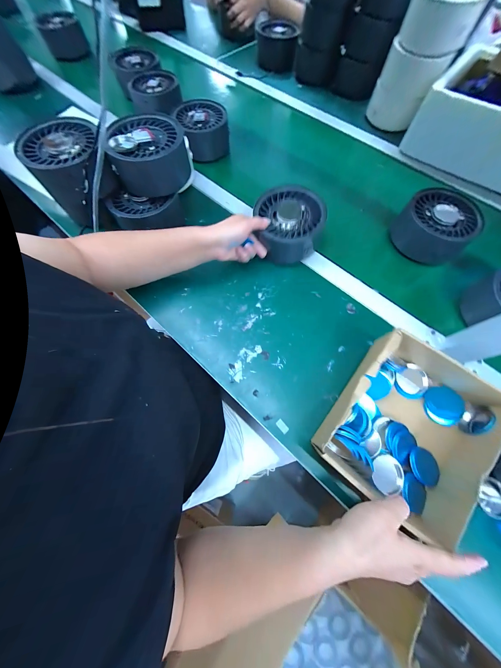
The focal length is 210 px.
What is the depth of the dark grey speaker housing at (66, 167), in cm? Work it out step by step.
Endpoints: (27, 129), (116, 228)
Real span ~ 24.8 cm
Span in the image = sqrt((116 - 27)**2 + (228 - 129)**2) = 133 px
Depth = focal length * real span / span in the image = 210 * 24.8 / 133 = 39.2 cm
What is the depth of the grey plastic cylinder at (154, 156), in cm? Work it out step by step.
Endpoints: (108, 157), (190, 157)
Real span ~ 15.4 cm
Span in the image = 190 - 108 = 82 px
Depth = focal length * real span / span in the image = 210 * 15.4 / 82 = 39.4 cm
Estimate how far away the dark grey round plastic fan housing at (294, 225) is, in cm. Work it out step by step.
Endpoints: (289, 185), (289, 265)
Real span ~ 16.2 cm
Span in the image = 265 - 185 = 80 px
Depth = focal length * real span / span in the image = 210 * 16.2 / 80 = 42.5 cm
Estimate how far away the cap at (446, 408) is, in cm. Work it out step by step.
Endpoints: (423, 405), (465, 405)
Real span ~ 6.4 cm
Span in the image = 465 - 423 = 42 px
Depth = focal length * real span / span in the image = 210 * 6.4 / 42 = 32.0 cm
